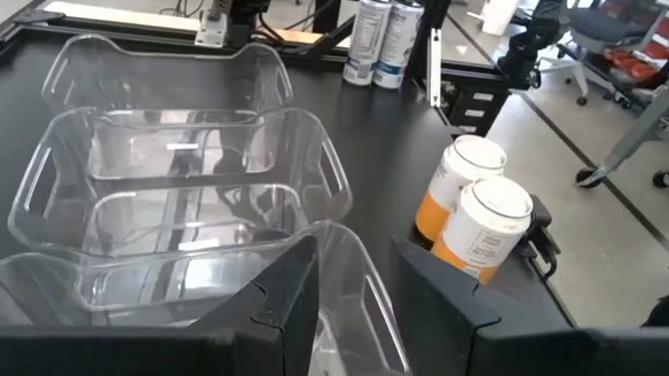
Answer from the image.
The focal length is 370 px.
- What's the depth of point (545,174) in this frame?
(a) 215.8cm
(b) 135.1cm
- a
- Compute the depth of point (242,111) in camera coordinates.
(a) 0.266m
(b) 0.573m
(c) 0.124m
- b
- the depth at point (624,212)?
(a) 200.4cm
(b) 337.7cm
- a
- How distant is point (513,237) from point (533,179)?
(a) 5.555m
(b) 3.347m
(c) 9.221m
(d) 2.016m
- d
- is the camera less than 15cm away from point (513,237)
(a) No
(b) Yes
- a
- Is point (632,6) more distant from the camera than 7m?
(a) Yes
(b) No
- b
